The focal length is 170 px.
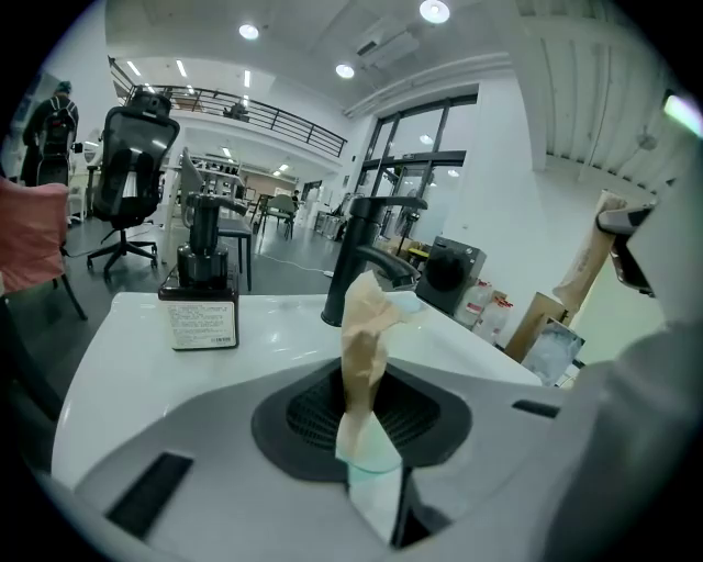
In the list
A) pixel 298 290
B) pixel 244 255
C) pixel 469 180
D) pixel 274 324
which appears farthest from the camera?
pixel 469 180

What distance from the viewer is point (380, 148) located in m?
4.19

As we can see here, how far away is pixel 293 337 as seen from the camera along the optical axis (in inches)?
7.54

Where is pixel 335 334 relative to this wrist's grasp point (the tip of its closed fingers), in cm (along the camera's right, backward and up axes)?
(-3.3, -11.0, -2.6)

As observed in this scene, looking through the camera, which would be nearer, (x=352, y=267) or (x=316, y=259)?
(x=352, y=267)

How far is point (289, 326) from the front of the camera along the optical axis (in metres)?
0.20

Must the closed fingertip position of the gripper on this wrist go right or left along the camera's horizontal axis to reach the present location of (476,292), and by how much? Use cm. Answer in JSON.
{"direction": "right", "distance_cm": 138.0}

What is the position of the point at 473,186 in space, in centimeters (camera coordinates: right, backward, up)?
(194.3, -212.5, 147.5)

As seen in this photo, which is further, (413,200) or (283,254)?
(283,254)

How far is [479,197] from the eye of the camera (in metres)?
2.08

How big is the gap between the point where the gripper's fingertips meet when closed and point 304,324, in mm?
131

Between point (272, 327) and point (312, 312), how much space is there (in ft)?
0.22

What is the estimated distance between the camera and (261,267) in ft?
4.77

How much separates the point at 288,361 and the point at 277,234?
3.37m

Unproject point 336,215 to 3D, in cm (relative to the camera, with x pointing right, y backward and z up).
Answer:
(-51.3, -486.0, 188.2)

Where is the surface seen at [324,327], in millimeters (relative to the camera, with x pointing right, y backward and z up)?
(-41, -225, -71)

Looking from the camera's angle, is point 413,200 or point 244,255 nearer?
point 413,200

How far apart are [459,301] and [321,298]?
6.487ft

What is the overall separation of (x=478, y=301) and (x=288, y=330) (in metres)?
2.05

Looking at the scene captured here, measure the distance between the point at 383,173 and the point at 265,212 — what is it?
3339 millimetres

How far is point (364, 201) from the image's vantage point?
0.607 ft

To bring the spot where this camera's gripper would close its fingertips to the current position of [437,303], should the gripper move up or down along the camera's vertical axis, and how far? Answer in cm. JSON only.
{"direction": "down", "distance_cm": 27.2}

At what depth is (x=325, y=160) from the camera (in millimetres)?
4831

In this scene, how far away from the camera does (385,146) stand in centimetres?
398.2

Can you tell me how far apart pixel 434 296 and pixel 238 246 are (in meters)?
2.12

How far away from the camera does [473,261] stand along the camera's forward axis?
1590 mm

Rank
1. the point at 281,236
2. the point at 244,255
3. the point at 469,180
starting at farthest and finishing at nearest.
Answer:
1. the point at 281,236
2. the point at 469,180
3. the point at 244,255
